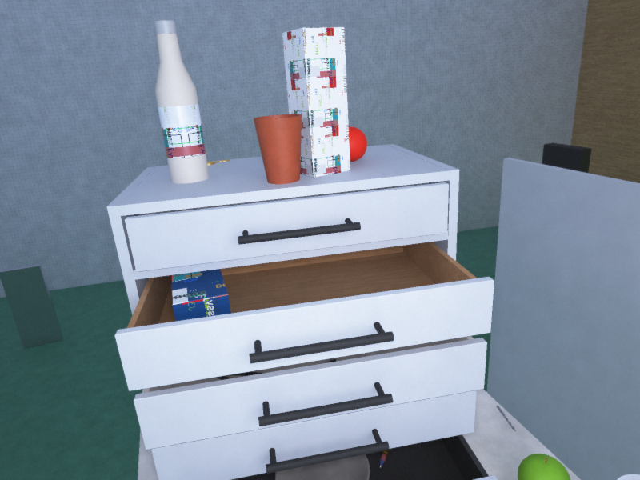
In the actual world, pixel <546, 440> is how far from the bottle near <178, 110>, in inches?
The distance of pixel <546, 440> from the bottle near <178, 110> is about 51.5 in.
Please report the distance between the lens and pixel <600, 227>. [inches]
From the lens, pixel <600, 227> is about 39.7 in away.
What distance is the cup near <280, 146> from the camera at, in inches?
Along the camera's viewing axis, the cup near <280, 146> is 24.6 in out.
Determine whether the bottle near <178, 110> or pixel <127, 396> is closer to the camera.
Looking at the bottle near <178, 110> and pixel <127, 396>, what sits nearer the lens is the bottle near <178, 110>.
Distance of pixel <560, 446> relative to the cup near <280, 146>, in inches?
Taking depth into account, the cup near <280, 146> and pixel <560, 446> are 46.4 in apart.
Pick the farther one: pixel <546, 440> or the box near <318, 97>.
Depth comparison of pixel <546, 440> and the box near <318, 97>: the farther is pixel <546, 440>.
